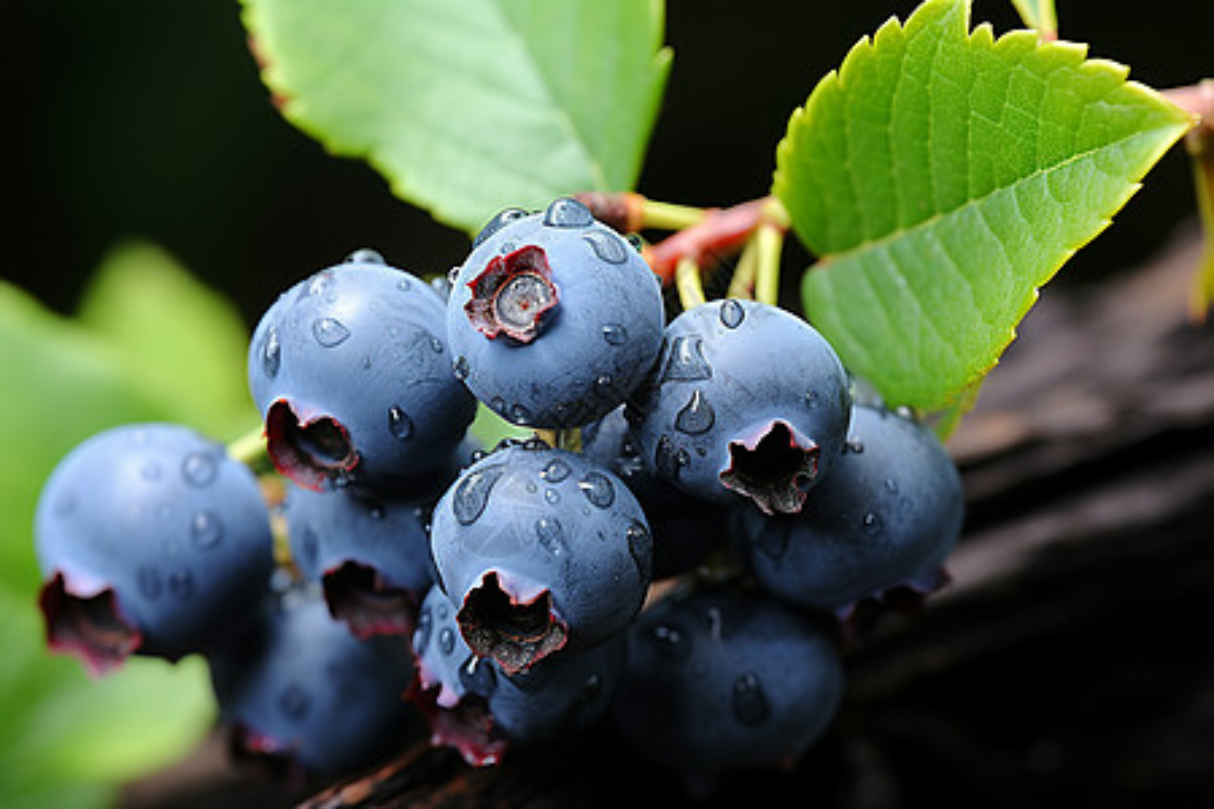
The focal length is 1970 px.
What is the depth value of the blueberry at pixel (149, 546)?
Approximately 13.4 cm.
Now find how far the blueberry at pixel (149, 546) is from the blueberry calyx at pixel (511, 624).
Approximately 3.0 cm.
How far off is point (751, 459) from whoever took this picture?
Approximately 11.8 cm.
